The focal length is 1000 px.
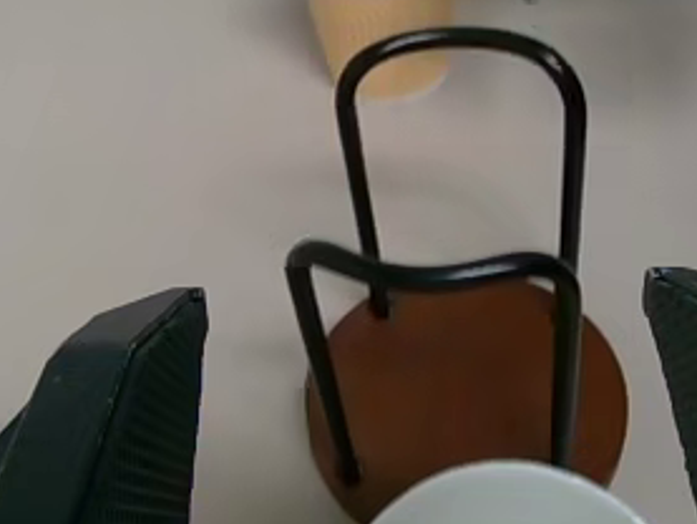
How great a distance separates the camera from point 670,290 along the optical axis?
0.099 metres

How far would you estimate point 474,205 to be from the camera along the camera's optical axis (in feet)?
1.186

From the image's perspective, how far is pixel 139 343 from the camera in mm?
82

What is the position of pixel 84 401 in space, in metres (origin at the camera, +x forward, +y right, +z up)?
(0.075, -0.020, -0.010)

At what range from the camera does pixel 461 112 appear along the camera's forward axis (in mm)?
388

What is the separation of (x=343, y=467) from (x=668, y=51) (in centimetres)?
21.6

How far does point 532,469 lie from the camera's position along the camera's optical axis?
0.207 meters

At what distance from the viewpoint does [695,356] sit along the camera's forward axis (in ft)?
0.309

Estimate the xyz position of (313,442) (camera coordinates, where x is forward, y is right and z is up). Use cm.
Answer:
(29.2, -1.0, -5.2)

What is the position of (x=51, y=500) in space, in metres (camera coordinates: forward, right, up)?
(0.066, -0.020, -0.016)

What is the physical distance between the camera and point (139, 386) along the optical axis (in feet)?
0.259

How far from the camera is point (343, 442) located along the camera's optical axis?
27.0cm

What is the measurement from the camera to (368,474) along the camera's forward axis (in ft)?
0.922
